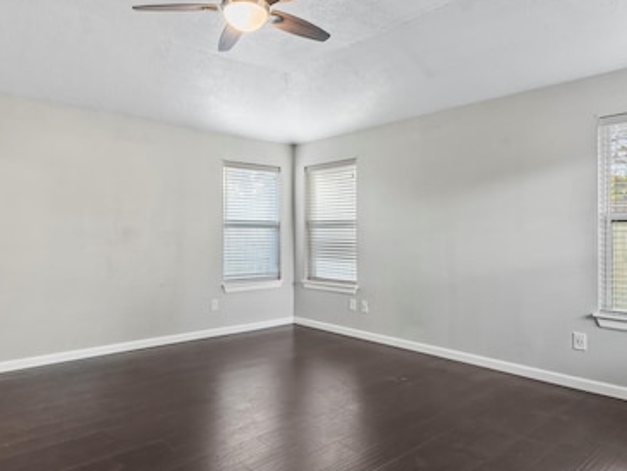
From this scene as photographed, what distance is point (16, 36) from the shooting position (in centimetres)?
305

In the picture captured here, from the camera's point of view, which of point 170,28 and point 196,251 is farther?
point 196,251

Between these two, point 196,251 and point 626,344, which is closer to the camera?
point 626,344

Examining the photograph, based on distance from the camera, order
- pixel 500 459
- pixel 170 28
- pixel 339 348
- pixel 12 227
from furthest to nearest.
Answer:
pixel 339 348 → pixel 12 227 → pixel 170 28 → pixel 500 459

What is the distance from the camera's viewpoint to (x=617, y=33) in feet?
9.95

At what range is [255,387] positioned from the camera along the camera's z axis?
140 inches

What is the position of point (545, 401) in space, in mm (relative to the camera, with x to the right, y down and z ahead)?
(1656, 1197, 3410)

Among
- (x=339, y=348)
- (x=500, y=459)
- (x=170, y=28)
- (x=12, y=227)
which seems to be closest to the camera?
(x=500, y=459)

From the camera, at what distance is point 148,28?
3.09 m

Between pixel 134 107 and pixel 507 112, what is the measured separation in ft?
11.2

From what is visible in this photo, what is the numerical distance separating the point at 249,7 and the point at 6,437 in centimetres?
278

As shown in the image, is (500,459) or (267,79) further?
(267,79)

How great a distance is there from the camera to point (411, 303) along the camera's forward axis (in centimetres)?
484

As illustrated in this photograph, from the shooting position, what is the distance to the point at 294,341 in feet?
16.8

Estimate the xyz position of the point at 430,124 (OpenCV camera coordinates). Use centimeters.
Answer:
(115, -110, 470)

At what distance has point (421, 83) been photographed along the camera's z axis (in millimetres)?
3978

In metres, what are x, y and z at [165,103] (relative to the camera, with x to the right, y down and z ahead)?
(-1.44, -1.26, 4.37)

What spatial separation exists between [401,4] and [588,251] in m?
2.34

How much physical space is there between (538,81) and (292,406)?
3150mm

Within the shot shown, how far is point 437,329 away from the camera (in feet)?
15.1

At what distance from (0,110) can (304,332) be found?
3.86 m

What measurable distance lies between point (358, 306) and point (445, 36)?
3.09m

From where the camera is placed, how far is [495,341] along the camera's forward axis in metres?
4.17
